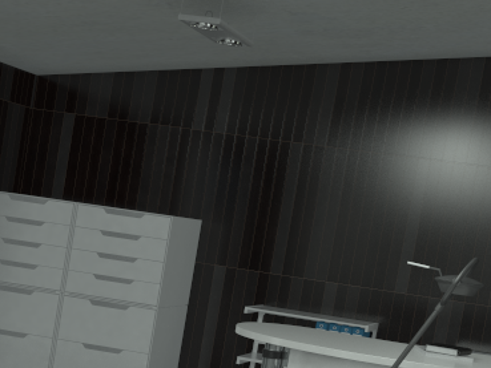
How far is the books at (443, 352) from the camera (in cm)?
521.9
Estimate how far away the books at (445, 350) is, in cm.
517.4
